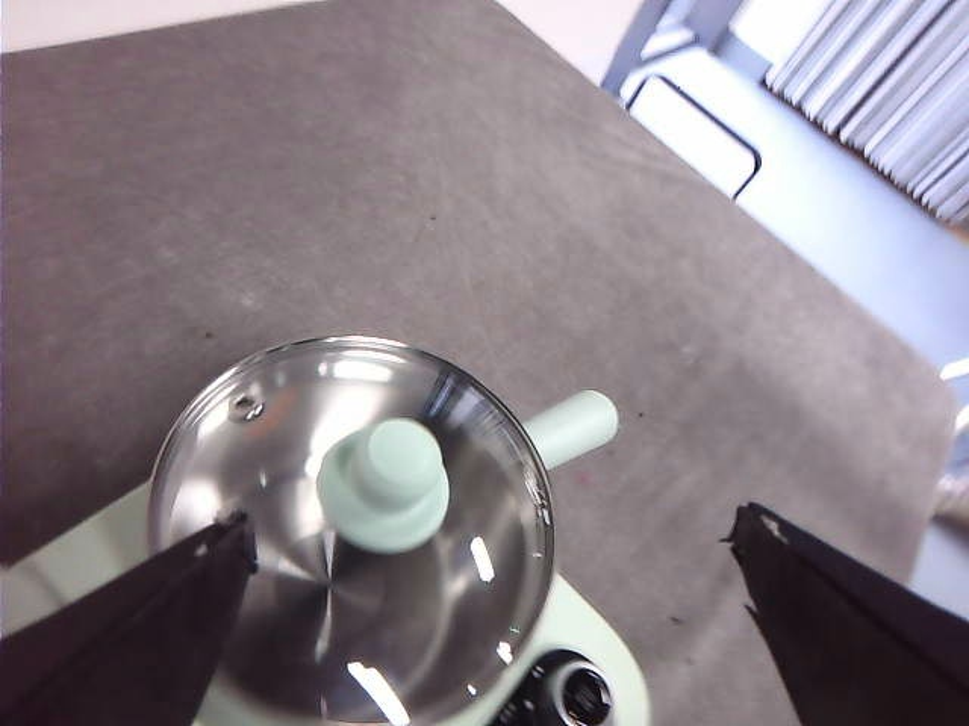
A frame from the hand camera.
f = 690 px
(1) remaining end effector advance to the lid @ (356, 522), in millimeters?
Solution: ~102 mm.
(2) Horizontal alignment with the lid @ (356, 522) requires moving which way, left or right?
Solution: Left.
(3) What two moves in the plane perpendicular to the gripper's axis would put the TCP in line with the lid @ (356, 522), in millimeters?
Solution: 50 mm to the left, then 66 mm down.
